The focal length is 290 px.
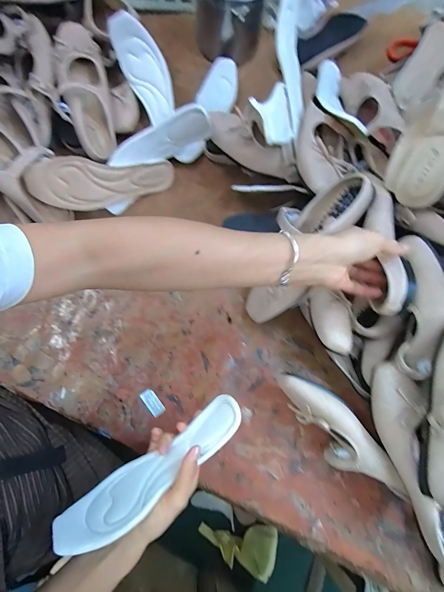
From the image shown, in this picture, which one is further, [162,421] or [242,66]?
[242,66]

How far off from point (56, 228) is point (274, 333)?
13.74 inches

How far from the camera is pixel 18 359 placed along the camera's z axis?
17.02 inches

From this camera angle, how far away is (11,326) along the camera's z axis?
1.488 ft

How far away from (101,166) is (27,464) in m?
0.465

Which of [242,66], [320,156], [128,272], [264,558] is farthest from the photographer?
[264,558]

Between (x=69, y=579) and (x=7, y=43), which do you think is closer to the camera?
(x=69, y=579)

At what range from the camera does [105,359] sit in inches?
17.59

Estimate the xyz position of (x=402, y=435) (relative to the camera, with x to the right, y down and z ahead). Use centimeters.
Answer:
(22.0, 17.4, 35.1)

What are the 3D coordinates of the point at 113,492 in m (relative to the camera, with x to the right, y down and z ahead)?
(-0.127, 0.230, 0.309)

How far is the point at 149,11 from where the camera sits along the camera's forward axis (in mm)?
703

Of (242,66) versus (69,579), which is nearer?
(69,579)

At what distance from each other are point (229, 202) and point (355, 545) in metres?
0.585

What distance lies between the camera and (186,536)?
910mm

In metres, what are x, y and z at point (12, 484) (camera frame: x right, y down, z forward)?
(-0.283, 0.256, 0.352)

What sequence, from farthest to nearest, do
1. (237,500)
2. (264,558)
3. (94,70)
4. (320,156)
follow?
1. (264,558)
2. (94,70)
3. (320,156)
4. (237,500)

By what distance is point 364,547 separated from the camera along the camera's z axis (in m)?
0.384

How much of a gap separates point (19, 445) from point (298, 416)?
41.3cm

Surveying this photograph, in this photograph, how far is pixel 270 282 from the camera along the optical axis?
0.976ft

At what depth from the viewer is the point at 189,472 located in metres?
0.297

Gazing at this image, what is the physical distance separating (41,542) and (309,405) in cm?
43.6

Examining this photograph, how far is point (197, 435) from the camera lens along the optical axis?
34.2 centimetres

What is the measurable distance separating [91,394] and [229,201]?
423 millimetres
